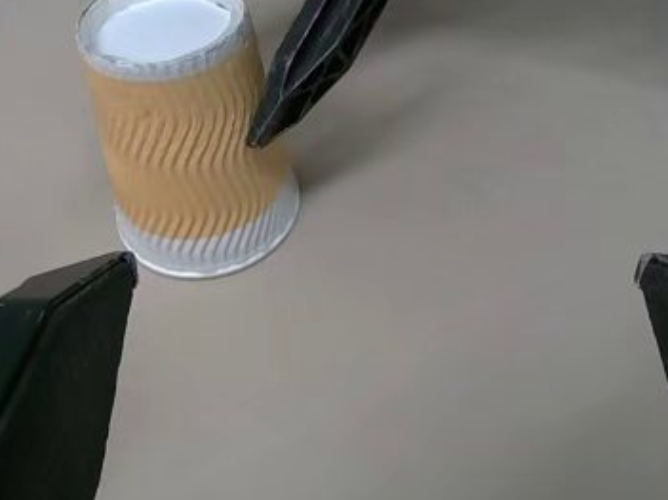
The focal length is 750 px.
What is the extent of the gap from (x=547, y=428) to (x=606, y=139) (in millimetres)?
130

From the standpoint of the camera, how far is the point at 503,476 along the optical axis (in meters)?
0.210

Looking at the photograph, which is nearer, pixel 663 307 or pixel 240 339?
pixel 663 307

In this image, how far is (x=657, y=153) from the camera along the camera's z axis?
288 millimetres

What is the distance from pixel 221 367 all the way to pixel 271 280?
0.122 feet

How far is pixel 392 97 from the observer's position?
318 mm

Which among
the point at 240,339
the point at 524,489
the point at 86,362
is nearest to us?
the point at 86,362

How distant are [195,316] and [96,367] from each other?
16.8 centimetres

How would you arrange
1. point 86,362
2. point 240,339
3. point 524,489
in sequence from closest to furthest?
point 86,362 < point 524,489 < point 240,339

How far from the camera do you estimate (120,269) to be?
0.318 ft

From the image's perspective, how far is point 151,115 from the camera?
0.700ft

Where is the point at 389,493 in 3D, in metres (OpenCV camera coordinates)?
(0.015, 0.068, 0.210)

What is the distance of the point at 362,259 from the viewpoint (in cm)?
26.4

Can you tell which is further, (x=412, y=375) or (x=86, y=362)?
(x=412, y=375)

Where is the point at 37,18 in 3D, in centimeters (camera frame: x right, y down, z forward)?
(-15.1, -11.9, 37.4)

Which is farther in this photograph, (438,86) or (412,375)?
(438,86)

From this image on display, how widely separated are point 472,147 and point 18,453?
0.825ft

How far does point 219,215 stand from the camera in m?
0.241

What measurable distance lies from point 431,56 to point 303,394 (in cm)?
17.6

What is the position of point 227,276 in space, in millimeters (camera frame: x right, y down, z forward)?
(-37, 9, 262)

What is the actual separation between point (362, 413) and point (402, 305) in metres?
0.041

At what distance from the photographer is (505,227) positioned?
26.8 cm

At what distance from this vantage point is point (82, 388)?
8.1 cm
